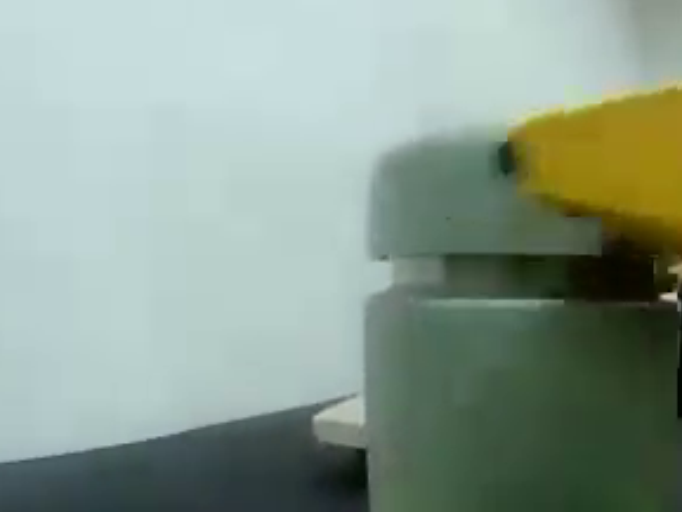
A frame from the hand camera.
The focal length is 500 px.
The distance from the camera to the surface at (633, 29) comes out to 79 inches.
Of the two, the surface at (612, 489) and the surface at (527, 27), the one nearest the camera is the surface at (612, 489).
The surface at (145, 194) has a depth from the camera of 22 inches.
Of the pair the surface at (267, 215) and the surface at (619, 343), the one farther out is the surface at (267, 215).
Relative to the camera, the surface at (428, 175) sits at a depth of 3 inches.
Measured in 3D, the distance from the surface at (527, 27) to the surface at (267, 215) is 39 inches.
